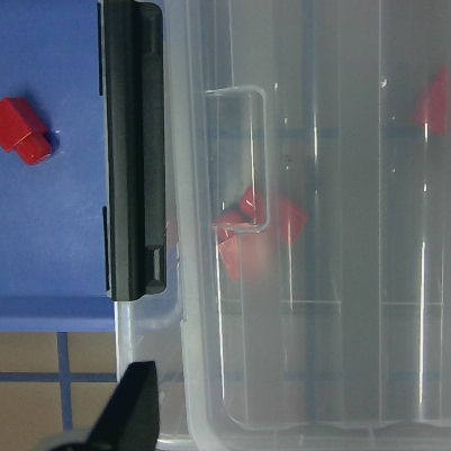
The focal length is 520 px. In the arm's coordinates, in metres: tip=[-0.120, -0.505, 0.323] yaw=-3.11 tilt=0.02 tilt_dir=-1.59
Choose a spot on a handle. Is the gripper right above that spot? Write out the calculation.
Handle: at (134, 146)
Spot straight below the gripper: (289, 211)
Offset right in the image ≈ -0.092 m
Offset up in the image ≈ 0.066 m
Image right, in the arm's axes = (cos(yaw), sin(yaw)) = (cos(-3.11), sin(-3.11)) = (-1.000, -0.032)
Image up, in the arm's axes = (-sin(yaw), cos(yaw)) = (0.032, -1.000)
Move = offset right × image right + offset up × image up = -0.092 × (-1.000, -0.032) + 0.066 × (0.032, -1.000) = (0.094, -0.063) m
New position = tip + move = (-0.120, -0.505) + (0.094, -0.063) = (-0.026, -0.568) m
Distance to move = √(0.094² + (-0.063)²) = 0.113 m
Lined up (within 0.02 m)? 0.113 ≥ 0.02, so no
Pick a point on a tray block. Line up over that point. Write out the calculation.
Tray block: at (18, 131)
Spot straight below the gripper: (289, 211)
Offset right in the image ≈ -0.230 m
Offset up in the image ≈ 0.078 m
Image right, in the arm's axes = (cos(yaw), sin(yaw)) = (cos(-3.11), sin(-3.11)) = (-1.000, -0.032)
Image up, in the arm's axes = (-sin(yaw), cos(yaw)) = (0.032, -1.000)
Move = offset right × image right + offset up × image up = -0.230 × (-1.000, -0.032) + 0.078 × (0.032, -1.000) = (0.232, -0.071) m
New position = tip + move = (-0.120, -0.505) + (0.232, -0.071) = (0.112, -0.576) m
Distance to move = √(0.232² + (-0.071)²) = 0.243 m
Lined up to begin with (within 0.02 m)? 0.243 ≥ 0.02, so no
